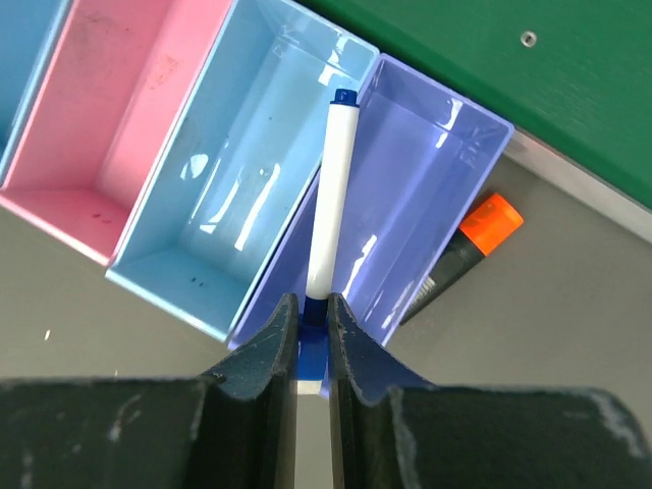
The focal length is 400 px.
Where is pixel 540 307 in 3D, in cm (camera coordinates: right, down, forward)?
(14.6, 4.0, 27.0)

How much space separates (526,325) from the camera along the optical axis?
272 mm

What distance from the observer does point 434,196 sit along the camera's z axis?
261 millimetres

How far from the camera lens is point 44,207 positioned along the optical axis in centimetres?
22.3

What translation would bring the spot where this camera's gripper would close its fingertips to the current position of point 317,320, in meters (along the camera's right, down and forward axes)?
(0.001, 0.004, -0.014)

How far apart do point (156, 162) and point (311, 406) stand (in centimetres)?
20.1

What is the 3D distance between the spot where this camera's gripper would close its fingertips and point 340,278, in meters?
0.128

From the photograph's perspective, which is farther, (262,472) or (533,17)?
(533,17)

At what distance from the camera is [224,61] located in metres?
0.209

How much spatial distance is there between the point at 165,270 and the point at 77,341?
0.129m

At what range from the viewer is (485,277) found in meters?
0.270

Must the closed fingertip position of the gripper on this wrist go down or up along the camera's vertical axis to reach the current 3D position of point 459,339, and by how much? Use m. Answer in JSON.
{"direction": "down", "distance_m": 0.044}

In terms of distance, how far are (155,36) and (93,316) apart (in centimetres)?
20.7

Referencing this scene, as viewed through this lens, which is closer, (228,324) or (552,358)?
(228,324)

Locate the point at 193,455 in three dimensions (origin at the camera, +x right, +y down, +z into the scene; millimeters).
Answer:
(-11, 18, 34)

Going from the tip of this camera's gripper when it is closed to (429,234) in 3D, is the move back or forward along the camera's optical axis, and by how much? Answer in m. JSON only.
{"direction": "forward", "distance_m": 0.084}

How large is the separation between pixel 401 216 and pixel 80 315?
0.252 m

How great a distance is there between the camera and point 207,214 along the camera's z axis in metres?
0.278

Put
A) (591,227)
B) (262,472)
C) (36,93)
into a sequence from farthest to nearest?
1. (591,227)
2. (36,93)
3. (262,472)

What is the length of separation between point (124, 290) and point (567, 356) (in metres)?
0.321

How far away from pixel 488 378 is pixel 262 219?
0.194 m

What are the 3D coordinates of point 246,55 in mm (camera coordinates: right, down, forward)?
(-46, -111, 229)

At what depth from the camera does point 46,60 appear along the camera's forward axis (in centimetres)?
20.1

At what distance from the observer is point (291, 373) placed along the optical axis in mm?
94

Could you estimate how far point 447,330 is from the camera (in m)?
0.278

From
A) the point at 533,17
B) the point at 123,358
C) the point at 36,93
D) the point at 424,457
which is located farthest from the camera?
the point at 123,358
